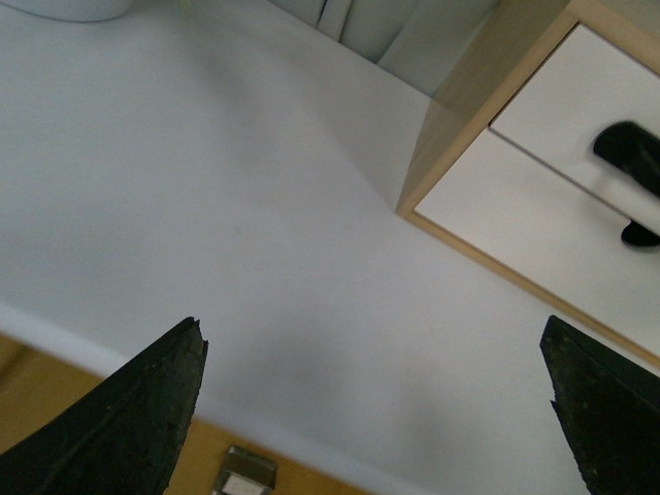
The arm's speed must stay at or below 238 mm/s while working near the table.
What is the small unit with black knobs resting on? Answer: It is resting on the white tabletop.
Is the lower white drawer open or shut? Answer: Shut
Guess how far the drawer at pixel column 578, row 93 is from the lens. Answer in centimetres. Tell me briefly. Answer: The depth of the drawer at pixel column 578, row 93 is 26.2 centimetres.
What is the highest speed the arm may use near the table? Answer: The arm may move at up to 238 mm/s.
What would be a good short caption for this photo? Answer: A gripper's view of a mostly bare white tabletop with a small wood-framed unit at one side.
